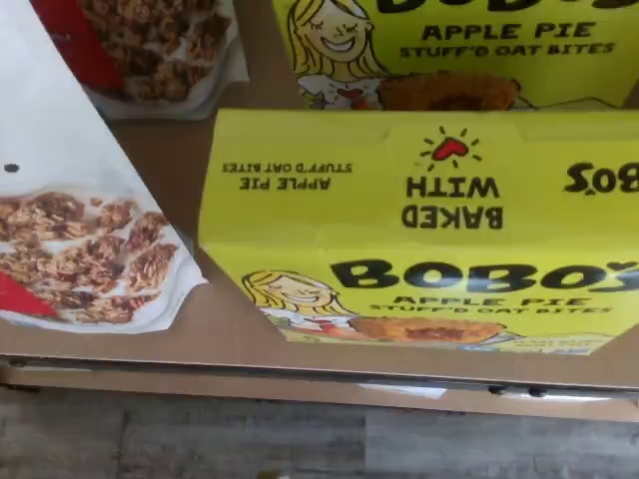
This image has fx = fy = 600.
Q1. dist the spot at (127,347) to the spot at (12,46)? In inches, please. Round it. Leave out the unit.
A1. 8

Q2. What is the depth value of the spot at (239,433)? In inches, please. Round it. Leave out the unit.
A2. 41

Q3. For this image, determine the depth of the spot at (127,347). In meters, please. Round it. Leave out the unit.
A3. 0.34

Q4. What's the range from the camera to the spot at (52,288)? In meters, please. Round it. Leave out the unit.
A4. 0.27

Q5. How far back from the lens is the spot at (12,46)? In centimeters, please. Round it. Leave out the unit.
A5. 17

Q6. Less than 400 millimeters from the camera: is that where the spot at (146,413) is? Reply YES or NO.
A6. NO

